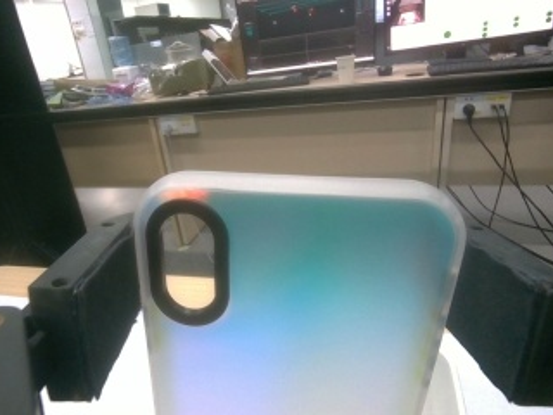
Of point x=548, y=241 and point x=94, y=87, which is a longer way from the camera? -> Point x=94, y=87.
Give an estimate of the distance between point x=137, y=154 and point x=548, y=241. (in centimetres) -> 179 cm.
Please determine how far apart point x=228, y=38 and point x=448, y=64 are. (in centimetres) -> 97 cm.
Can you see whether point x=228, y=38 or point x=448, y=64 is farther from the camera? -> Point x=228, y=38.
